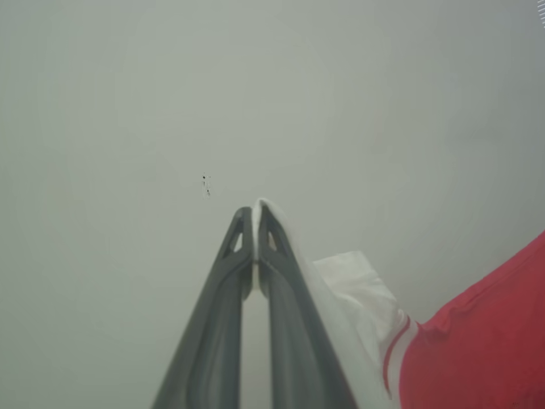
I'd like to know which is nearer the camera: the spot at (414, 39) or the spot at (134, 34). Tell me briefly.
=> Closer: the spot at (134, 34)
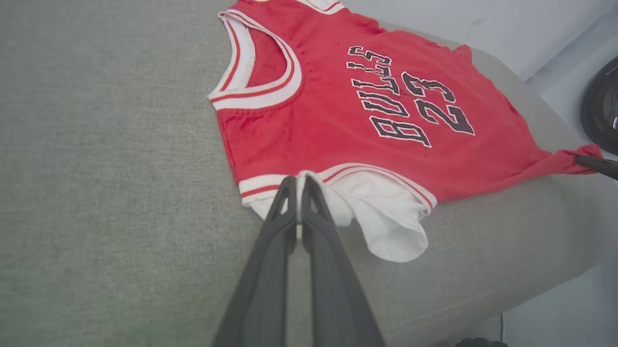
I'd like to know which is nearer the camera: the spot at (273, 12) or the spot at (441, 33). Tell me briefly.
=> Closer: the spot at (273, 12)
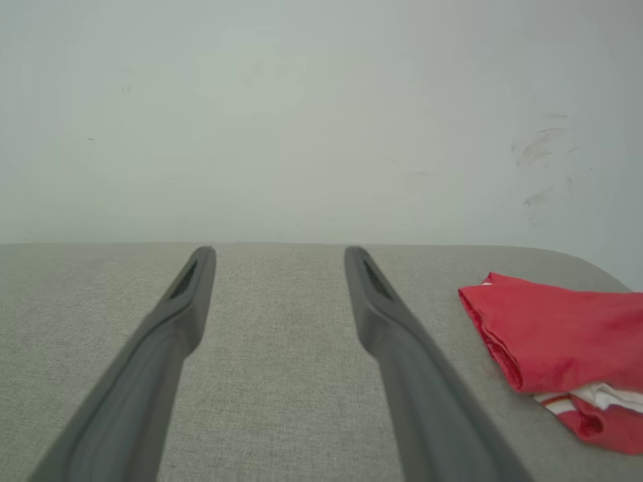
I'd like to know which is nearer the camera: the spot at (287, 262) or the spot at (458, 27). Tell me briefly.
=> Closer: the spot at (287, 262)
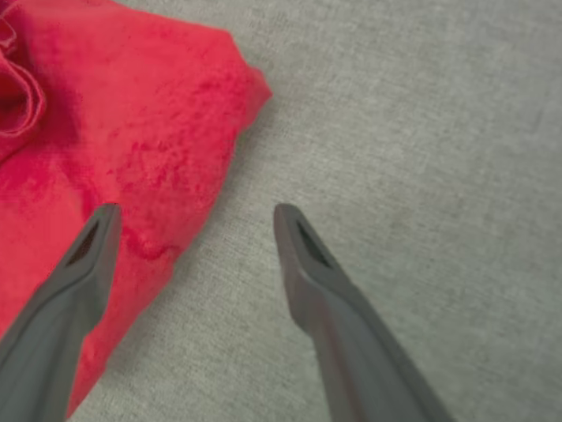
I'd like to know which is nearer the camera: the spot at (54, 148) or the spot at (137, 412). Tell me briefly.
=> Closer: the spot at (54, 148)
